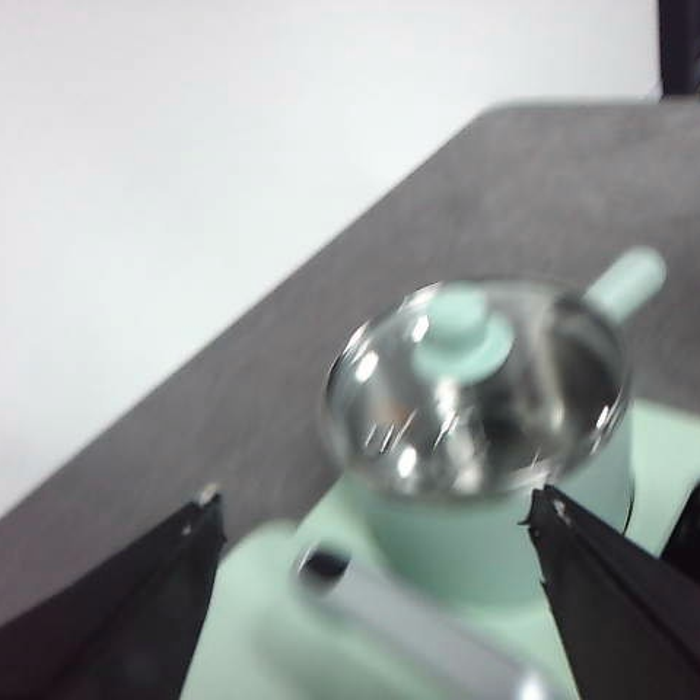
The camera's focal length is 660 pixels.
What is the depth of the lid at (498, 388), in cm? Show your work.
Real size ≈ 15.3 cm
Edges: (324, 395), (626, 383)
Size in pixels = √((626 - 324)² + (395 - 383)²) = 302 px
Distance = focal length × real size / size in pixels = 660 × 15.3 / 302 = 33.4 cm
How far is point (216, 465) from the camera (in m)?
0.561
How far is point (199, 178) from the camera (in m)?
0.671
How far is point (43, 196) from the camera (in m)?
0.567
